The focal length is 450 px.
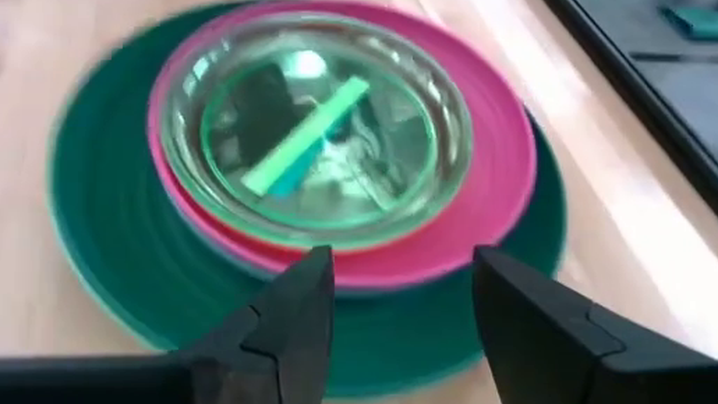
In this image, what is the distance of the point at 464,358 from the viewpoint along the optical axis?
6.79 inches

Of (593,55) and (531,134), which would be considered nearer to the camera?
(531,134)

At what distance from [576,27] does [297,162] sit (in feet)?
1.267

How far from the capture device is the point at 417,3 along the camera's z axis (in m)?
0.421

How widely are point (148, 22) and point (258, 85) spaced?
13.6 cm

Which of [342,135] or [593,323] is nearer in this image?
[593,323]

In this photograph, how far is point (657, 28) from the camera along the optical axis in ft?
8.863

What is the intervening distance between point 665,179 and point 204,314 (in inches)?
14.18

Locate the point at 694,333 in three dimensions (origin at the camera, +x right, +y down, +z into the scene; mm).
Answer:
(204, 80, 273)

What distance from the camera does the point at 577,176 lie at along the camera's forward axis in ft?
1.089

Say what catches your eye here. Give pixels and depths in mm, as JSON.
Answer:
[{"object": "translucent lime plate", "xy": [315, 130], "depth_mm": 237}, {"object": "magenta plate", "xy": [497, 130], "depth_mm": 240}, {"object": "dark green plate", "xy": [106, 227], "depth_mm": 186}]

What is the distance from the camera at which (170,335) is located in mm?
160

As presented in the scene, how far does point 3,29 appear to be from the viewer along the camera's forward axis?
0.279m

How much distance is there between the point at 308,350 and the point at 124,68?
0.701 feet

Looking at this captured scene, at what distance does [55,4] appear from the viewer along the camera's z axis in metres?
0.303

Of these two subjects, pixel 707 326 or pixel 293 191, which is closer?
pixel 293 191

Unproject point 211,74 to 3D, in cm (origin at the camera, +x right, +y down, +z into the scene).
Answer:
(-7.6, -6.6, 23.1)

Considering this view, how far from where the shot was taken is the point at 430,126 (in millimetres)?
242
